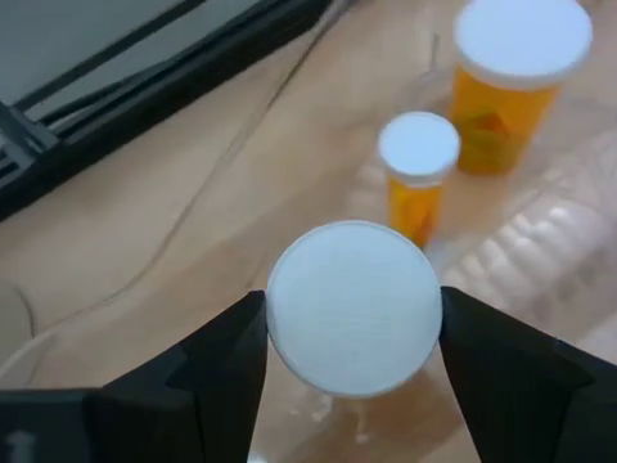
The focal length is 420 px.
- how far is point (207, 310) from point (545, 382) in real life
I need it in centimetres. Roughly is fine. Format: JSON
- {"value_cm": 17}
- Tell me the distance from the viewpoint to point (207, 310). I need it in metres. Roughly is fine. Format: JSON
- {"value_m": 0.20}
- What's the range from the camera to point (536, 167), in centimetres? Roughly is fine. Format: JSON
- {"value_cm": 20}
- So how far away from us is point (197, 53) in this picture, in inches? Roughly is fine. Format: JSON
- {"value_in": 10}
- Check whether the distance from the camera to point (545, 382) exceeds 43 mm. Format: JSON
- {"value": true}
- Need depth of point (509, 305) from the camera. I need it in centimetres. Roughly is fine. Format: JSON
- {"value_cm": 18}
